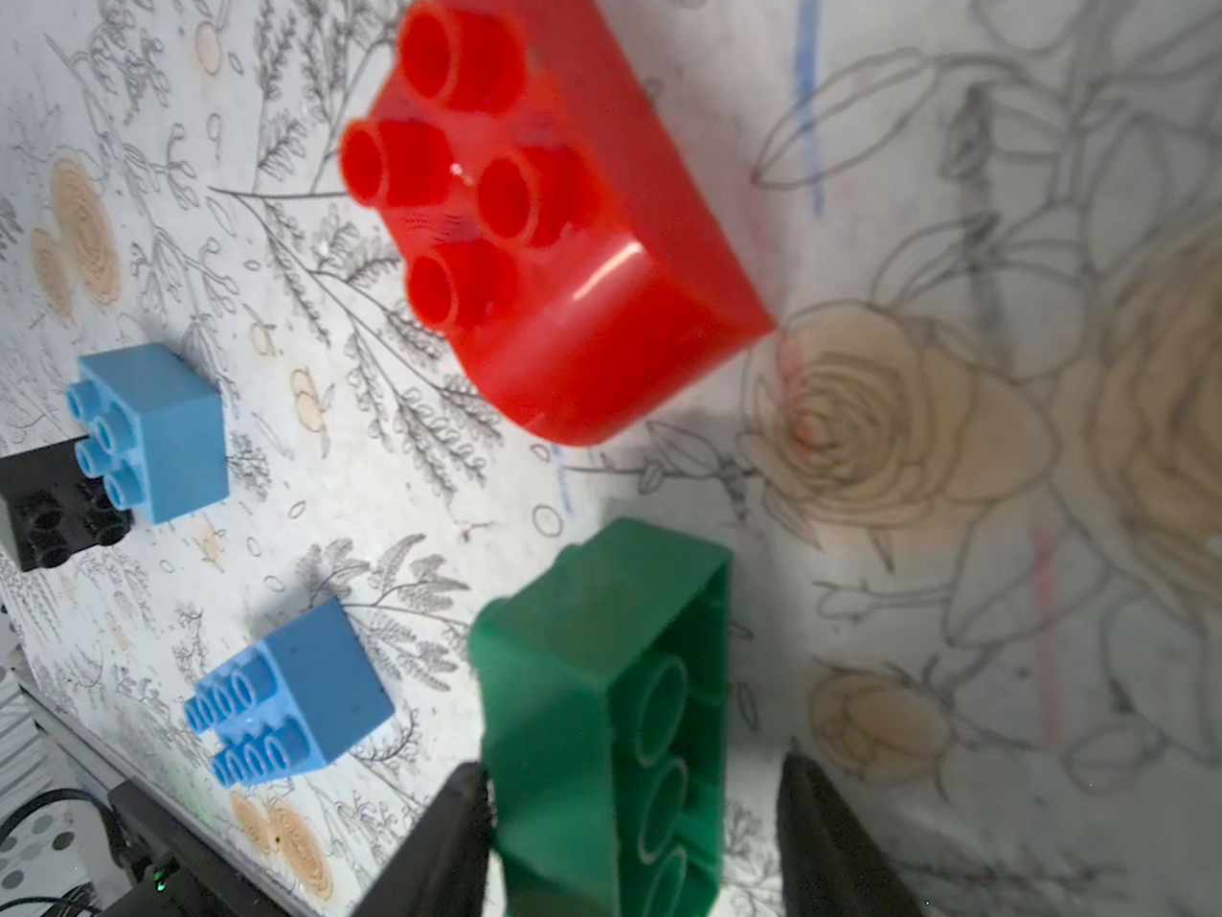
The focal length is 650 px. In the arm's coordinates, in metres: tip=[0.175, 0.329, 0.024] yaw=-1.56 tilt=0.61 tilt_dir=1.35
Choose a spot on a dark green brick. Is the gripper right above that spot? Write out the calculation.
Dark green brick: at (610, 730)
Going straight down, the gripper lands at: (638, 797)
Gap right in the picture ≈ 0.005 m (measured parallel to the ground, though from here the point appears left of the landing spot)
Gap up in the picture ≈ 0.025 m
Picture right, in the arm's axes = (cos(yaw), sin(yaw)) = (cos(-1.56), sin(-1.56)) = (0.011, -1.000)
Picture up, in the arm's axes = (-sin(yaw), cos(yaw)) = (1.000, 0.011)
Move = gap right × picture right + gap up × picture up = 0.005 × (0.011, -1.000) + 0.025 × (1.000, 0.011) = (0.025, -0.005) m
Goal = tip + move = (0.175, 0.329) + (0.025, -0.005) = (0.200, 0.324) m
Length of the move = √(0.025² + (-0.005)²) = 0.025 m
Lined up (within 0.02 m)? 0.025 ≥ 0.02, so no
